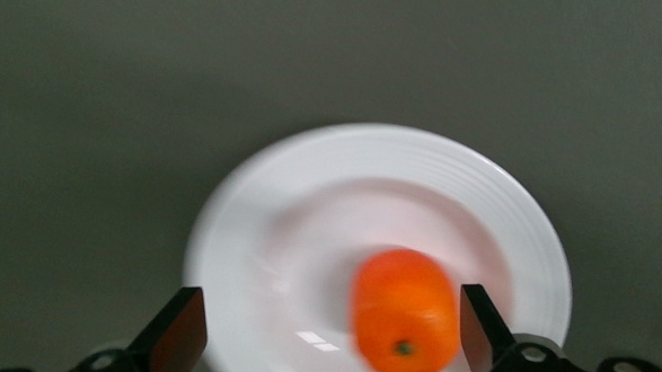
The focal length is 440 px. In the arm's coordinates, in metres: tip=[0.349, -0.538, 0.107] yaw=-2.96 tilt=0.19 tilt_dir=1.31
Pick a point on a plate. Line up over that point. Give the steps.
Plate: at (332, 195)
Spot straight below the gripper: (357, 212)
Error right in the image ~ -0.014 m
Error up in the image ~ 0.012 m
Image right, in the arm's axes = (cos(yaw), sin(yaw)) = (cos(-2.96), sin(-2.96)) = (-0.984, -0.181)
Image up, in the arm's axes = (-sin(yaw), cos(yaw)) = (0.181, -0.984)
Move = error right * image right + error up * image up = -0.014 * (-0.984, -0.181) + 0.012 * (0.181, -0.984) = (0.016, -0.009) m
Target = tip + move = (0.349, -0.538) + (0.016, -0.009) = (0.365, -0.547) m
Length of the move = sqrt(0.016**2 + (-0.009)**2) = 0.018 m
Lined up to begin with (within 0.02 m)? 0.018 < 0.02, so yes
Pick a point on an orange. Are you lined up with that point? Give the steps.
Orange: at (405, 308)
Spot straight below the gripper: (357, 212)
Error right in the image ~ 0.027 m
Error up in the image ~ -0.034 m
Image right, in the arm's axes = (cos(yaw), sin(yaw)) = (cos(-2.96), sin(-2.96)) = (-0.984, -0.181)
Image up, in the arm's axes = (-sin(yaw), cos(yaw)) = (0.181, -0.984)
Move = error right * image right + error up * image up = 0.027 * (-0.984, -0.181) + (-0.034) * (0.181, -0.984) = (-0.033, 0.029) m
Target = tip + move = (0.349, -0.538) + (-0.033, 0.029) = (0.316, -0.509) m
Length of the move = sqrt((-0.033)**2 + 0.029**2) = 0.044 m
Lined up (within 0.02 m)? 0.044 >= 0.02, so no
